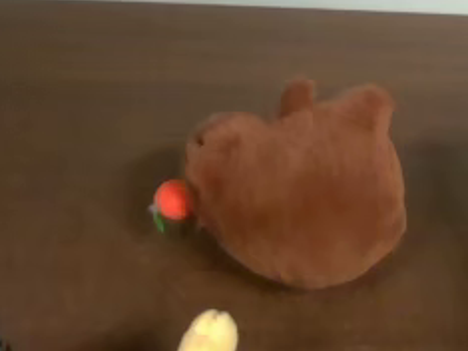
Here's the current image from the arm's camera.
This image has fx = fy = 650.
Q: Do you know how wide the brown plush animal seen at (293, 176) is? Answer in a sentence.
A: My estimate is 9.7 cm.
Q: What depth would a depth sensor at the camera report for the brown plush animal seen at (293, 176)? Tell me briefly.
A: About 29.8 cm from the camera.
